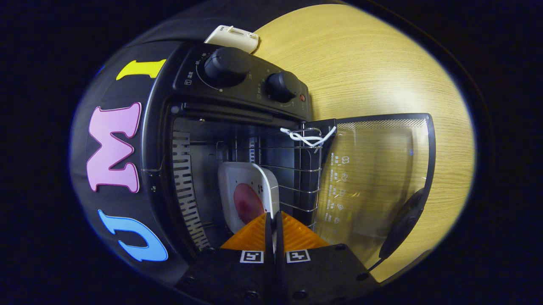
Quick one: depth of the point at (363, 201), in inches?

6.0 in.

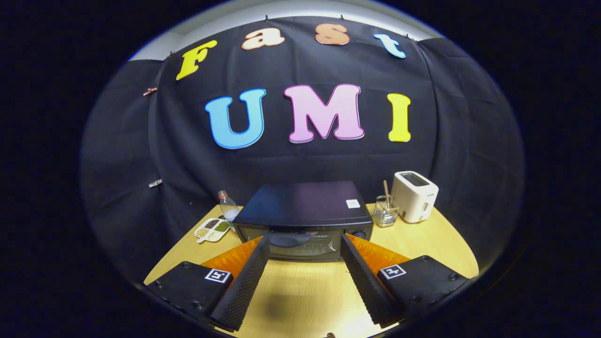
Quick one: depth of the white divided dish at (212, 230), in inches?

20.5 in.

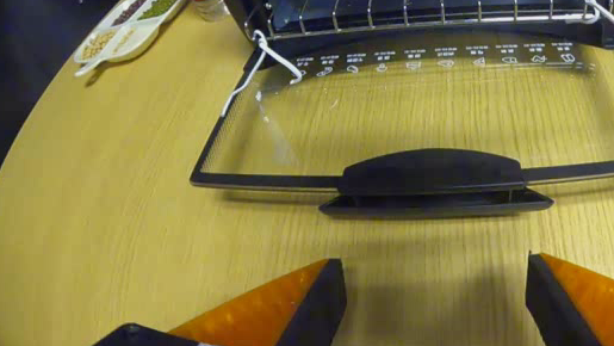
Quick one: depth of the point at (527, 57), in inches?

9.2 in.

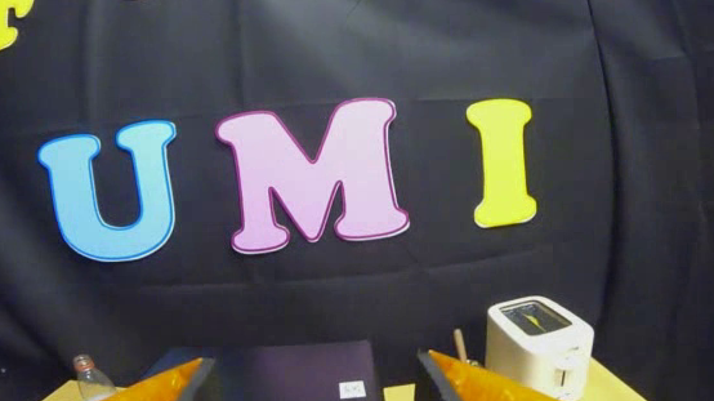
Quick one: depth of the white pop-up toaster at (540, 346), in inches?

21.4 in.

